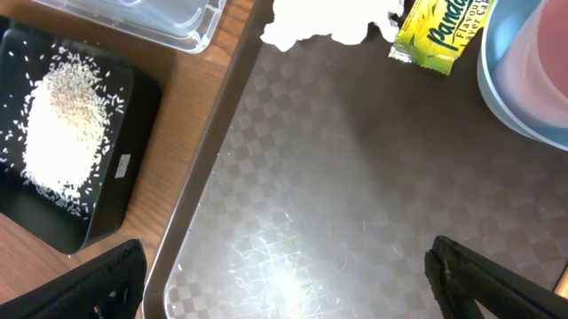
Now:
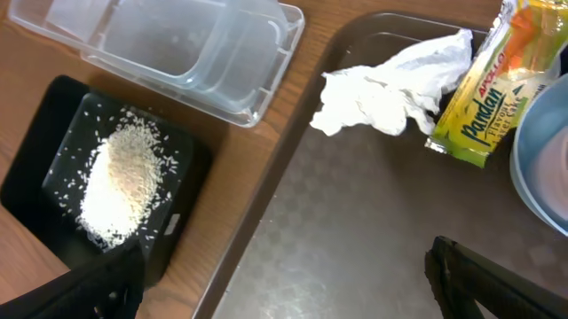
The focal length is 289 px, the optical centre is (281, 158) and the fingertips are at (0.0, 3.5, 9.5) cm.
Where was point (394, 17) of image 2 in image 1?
out of view
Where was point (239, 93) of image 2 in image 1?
[184, 13]
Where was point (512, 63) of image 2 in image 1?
out of view
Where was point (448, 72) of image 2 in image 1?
out of view
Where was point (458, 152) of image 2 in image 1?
[424, 60]
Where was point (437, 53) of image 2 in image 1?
out of view
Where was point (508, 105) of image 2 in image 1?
[479, 2]
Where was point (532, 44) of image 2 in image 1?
out of view
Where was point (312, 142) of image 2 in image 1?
[268, 63]
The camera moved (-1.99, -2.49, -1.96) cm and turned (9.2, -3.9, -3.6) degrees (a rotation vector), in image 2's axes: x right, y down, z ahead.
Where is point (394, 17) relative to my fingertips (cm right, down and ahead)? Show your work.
Match in image 1: out of view, so can't triangulate
Depth ~ 25.8 cm
Right of the camera ~ 10.2 cm
Down from the camera ~ -12.7 cm
Offset = (right, down, depth) - fingertips = (10.2, -12.7, 25.8) - (0.0, 3.5, 9.5) = (10.2, -16.2, 16.3) cm
Is that point where the fingertips would close? no
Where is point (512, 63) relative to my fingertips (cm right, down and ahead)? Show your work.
Match in image 1: out of view, so can't triangulate
Depth ~ 21.0 cm
Right of the camera ~ 17.0 cm
Down from the camera ~ -7.0 cm
Offset = (right, down, depth) - fingertips = (17.0, -7.0, 21.0) - (0.0, 3.5, 9.5) = (17.0, -10.5, 11.5) cm
Is that point where the fingertips would close? no
